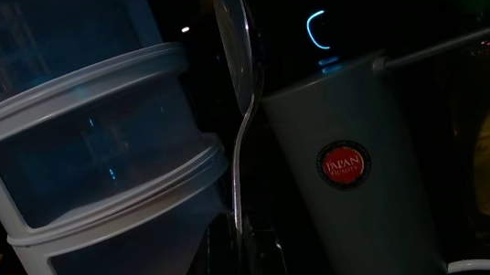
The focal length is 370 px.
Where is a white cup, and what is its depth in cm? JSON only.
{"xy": [352, 191], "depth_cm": 34.4}
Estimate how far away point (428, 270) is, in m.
0.363
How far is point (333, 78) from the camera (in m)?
0.319
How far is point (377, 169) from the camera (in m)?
0.331
